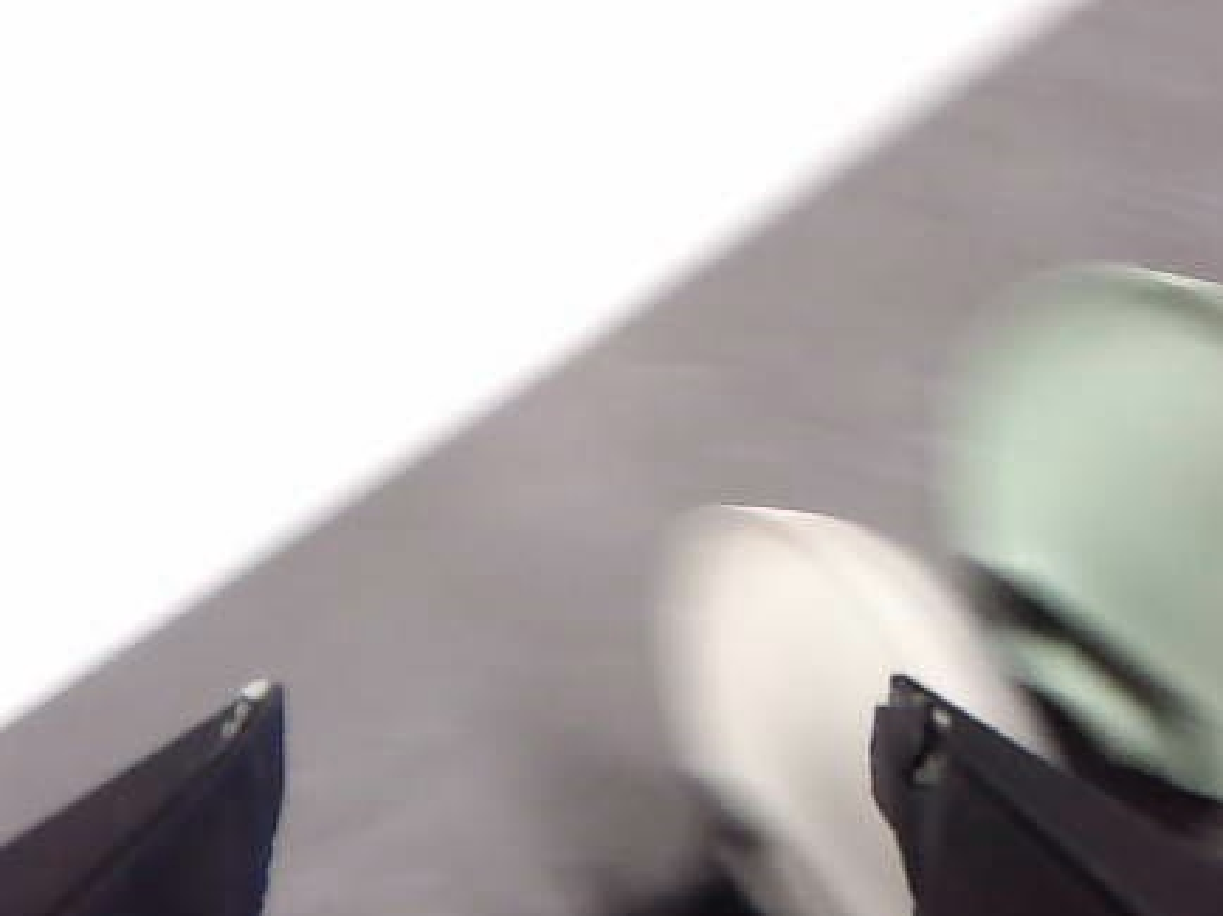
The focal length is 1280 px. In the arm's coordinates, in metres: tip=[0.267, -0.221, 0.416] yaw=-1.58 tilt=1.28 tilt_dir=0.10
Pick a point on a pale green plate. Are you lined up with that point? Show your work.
Pale green plate: at (1173, 517)
Spot straight below the gripper: below the image
Error right in the image ≈ 0.141 m
Error up in the image ≈ 0.301 m
Image right, in the arm's axes = (cos(yaw), sin(yaw)) = (cos(-1.58), sin(-1.58)) = (-0.009, -1.000)
Image up, in the arm's axes = (-sin(yaw), cos(yaw)) = (1.000, -0.009)
Move = error right × image right + error up × image up = 0.141 × (-0.009, -1.000) + 0.301 × (1.000, -0.009) = (0.300, -0.144) m
New position = tip + move = (0.267, -0.221) + (0.300, -0.144) = (0.567, -0.365) m
Length of the move = √(0.300² + (-0.144)²) = 0.333 m
Lined up (within 0.02 m)? 0.333 ≥ 0.02, so no
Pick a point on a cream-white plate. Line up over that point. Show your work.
Cream-white plate: at (804, 720)
Spot straight below the gripper: below the image
Error right in the image ≈ -0.019 m
Error up in the image ≈ 0.256 m
Image right, in the arm's axes = (cos(yaw), sin(yaw)) = (cos(-1.58), sin(-1.58)) = (-0.009, -1.000)
Image up, in the arm's axes = (-sin(yaw), cos(yaw)) = (1.000, -0.009)
Move = error right × image right + error up × image up = -0.019 × (-0.009, -1.000) + 0.256 × (1.000, -0.009) = (0.256, 0.017) m
New position = tip + move = (0.267, -0.221) + (0.256, 0.017) = (0.523, -0.204) m
Length of the move = √(0.256² + 0.017²) = 0.257 m
Already lined up (within 0.02 m)? 0.257 ≥ 0.02, so no
